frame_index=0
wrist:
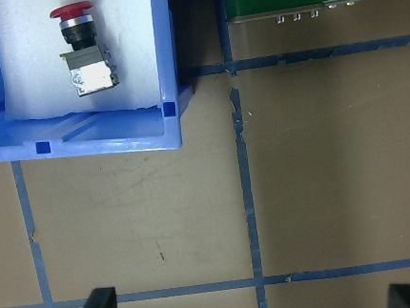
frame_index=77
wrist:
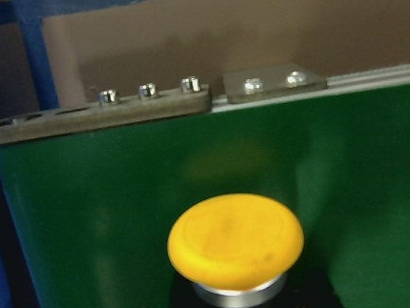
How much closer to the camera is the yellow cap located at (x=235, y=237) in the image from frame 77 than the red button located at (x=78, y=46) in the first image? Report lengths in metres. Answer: 0.256
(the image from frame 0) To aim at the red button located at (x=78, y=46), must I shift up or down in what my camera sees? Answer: up
